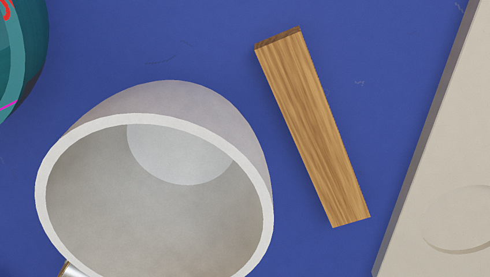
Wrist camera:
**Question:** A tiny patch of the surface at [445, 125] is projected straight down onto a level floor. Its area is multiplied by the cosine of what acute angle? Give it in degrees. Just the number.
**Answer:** 0

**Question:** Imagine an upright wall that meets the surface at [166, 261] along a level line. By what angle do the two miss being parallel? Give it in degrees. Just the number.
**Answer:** 6

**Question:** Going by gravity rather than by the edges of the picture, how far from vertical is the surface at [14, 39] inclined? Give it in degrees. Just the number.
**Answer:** 90

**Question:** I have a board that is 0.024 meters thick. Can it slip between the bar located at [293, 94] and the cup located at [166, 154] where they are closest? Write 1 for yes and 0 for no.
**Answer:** 0

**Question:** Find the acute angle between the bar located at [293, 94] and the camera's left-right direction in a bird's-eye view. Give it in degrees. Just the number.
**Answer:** 66

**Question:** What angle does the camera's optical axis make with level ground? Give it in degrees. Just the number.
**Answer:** 60

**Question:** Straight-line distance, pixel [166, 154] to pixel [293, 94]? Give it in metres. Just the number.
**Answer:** 0.068

